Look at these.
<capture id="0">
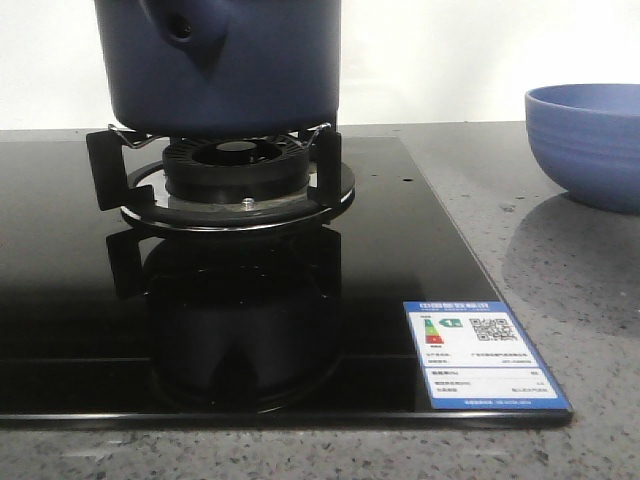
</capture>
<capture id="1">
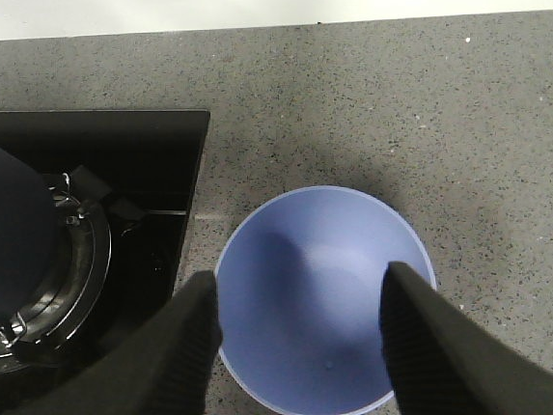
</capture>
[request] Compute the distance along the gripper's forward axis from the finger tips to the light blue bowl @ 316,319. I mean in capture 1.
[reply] 197 mm.
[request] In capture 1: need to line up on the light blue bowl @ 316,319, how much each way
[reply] 14 mm right and 158 mm down.
